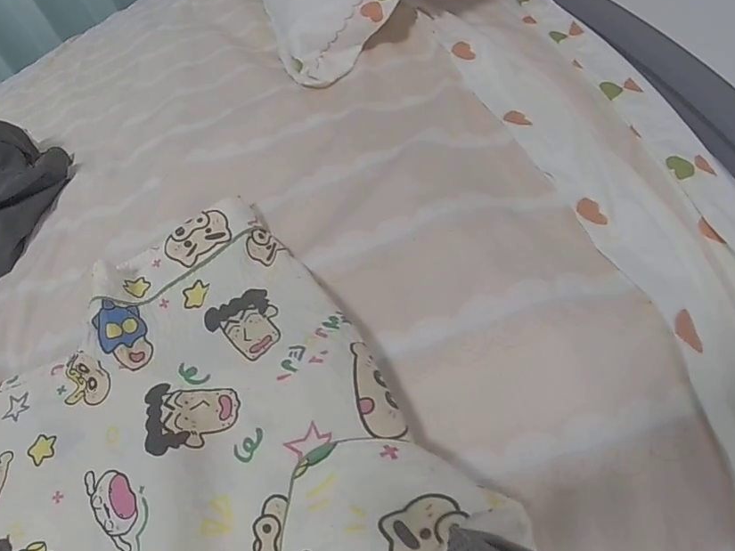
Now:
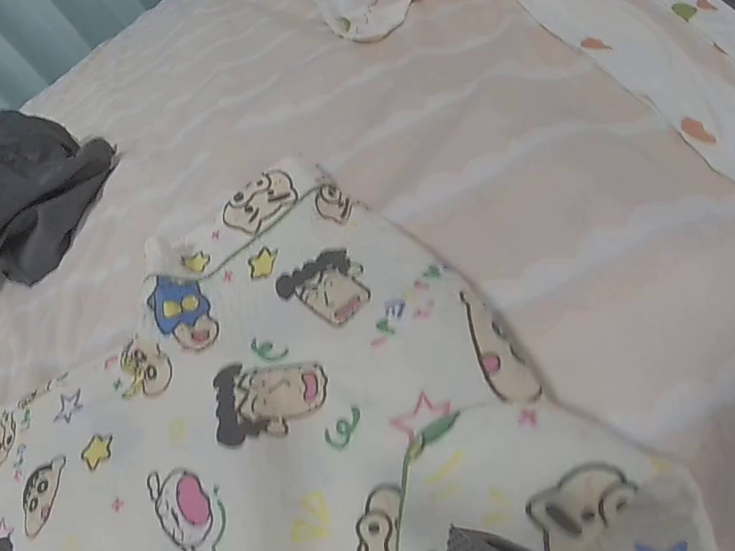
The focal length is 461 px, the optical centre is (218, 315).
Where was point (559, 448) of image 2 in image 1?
[411, 479]
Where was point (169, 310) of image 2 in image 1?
[111, 331]
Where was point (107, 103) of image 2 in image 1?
[68, 107]
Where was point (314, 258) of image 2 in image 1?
[240, 296]
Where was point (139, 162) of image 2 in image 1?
[94, 176]
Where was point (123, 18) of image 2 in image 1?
[93, 12]
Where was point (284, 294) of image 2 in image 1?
[211, 326]
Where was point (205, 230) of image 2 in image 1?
[148, 257]
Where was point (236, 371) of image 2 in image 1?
[164, 390]
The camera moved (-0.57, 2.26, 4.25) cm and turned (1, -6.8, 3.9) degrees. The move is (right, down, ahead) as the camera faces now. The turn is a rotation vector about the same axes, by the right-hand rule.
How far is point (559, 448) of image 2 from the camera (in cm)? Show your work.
Match in image 1: (411, 479)
Lens distortion: too large to triangulate
Estimated depth ≈ 13.0 cm
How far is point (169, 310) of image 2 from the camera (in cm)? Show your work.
Match in image 1: (111, 331)
Lens distortion: small
Corrected for the turn = (111, 331) rotated by (-1, 6.8, -3.9) degrees = (169, 344)
Shift in y = 344 - 310 = 34 px
Pixels from centre = 344 - 315 = 29 px
Depth = (focal length × move down - pixels from centre × move ahead) / shift = (461 × 2.26 - 29 × 4.25) / 34 = (1041.86 - 123.25) / 34 = 918.61 / 34 = 27.0 cm
